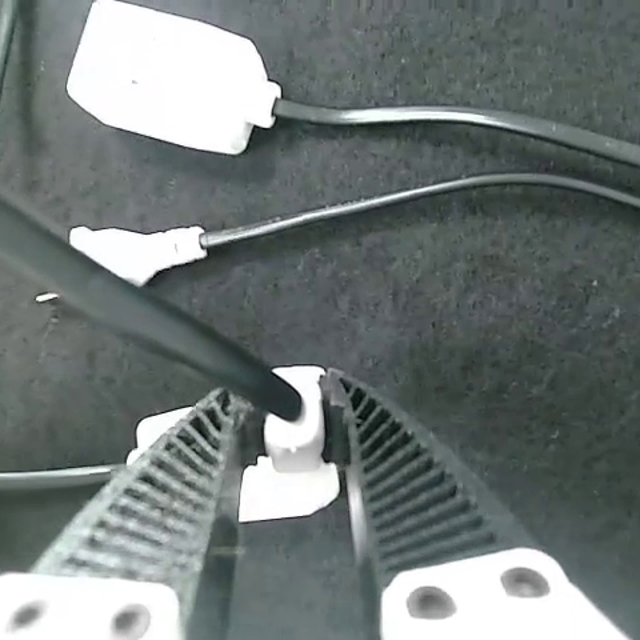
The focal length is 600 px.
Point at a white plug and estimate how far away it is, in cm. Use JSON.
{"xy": [180, 80], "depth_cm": 16.4}
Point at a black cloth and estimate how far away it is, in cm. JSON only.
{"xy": [580, 340], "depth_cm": 14.7}
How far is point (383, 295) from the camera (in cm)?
16.0
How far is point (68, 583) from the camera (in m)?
0.077
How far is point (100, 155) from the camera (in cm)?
18.6
